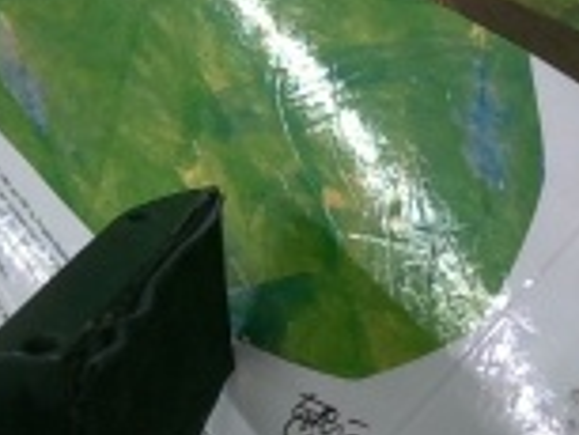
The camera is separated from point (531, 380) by 77 millimetres.
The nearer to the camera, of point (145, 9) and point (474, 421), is point (474, 421).
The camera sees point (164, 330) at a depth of 76 millimetres.
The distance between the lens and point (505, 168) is 83 millimetres.
